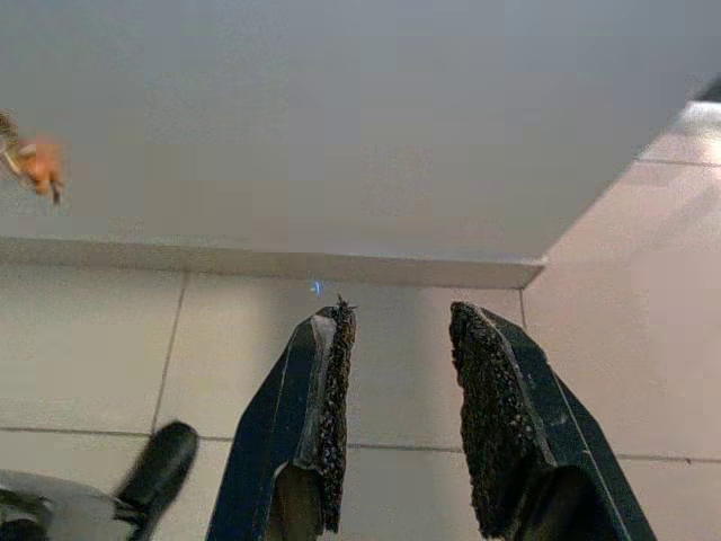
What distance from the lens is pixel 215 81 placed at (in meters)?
0.398

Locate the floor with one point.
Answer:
[101,338]

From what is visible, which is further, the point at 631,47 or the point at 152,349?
the point at 152,349

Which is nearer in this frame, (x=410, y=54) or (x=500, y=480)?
(x=500, y=480)

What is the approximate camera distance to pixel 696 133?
1.055 meters

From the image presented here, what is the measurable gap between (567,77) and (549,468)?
1.359 ft

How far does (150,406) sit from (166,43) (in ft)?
1.706

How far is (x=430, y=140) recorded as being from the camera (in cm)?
46.6

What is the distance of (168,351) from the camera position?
2.381ft

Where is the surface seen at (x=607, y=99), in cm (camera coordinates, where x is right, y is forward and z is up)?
(22.9, 42.2, 15.4)

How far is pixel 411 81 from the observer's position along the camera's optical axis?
400 mm

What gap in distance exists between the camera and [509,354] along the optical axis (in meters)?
0.082

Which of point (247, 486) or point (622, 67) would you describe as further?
point (622, 67)

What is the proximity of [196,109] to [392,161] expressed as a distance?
203 mm

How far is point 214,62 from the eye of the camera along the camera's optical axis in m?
0.381

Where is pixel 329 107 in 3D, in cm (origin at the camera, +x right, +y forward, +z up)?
(-2.9, 42.6, 14.7)

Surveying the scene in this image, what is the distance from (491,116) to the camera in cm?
43.9

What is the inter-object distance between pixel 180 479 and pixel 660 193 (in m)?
1.092
